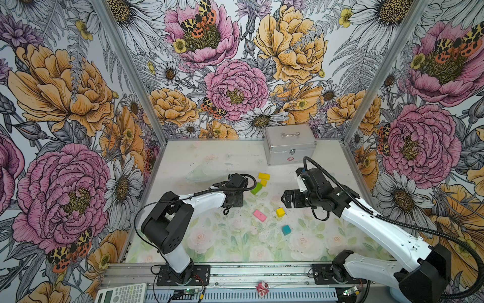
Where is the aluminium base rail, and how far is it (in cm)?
(287, 274), 77.1 cm
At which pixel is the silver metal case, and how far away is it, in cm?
(289, 144), 101.7 cm
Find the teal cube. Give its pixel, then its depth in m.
(286, 229), 0.863 m
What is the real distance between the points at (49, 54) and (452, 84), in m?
1.244
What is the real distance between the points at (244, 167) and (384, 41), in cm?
87.4
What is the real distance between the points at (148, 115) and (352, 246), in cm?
121.7
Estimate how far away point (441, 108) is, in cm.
66.7
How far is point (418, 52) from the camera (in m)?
0.753
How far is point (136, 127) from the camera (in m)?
0.979
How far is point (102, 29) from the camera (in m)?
0.748
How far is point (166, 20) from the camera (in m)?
0.779
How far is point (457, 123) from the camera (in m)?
0.618
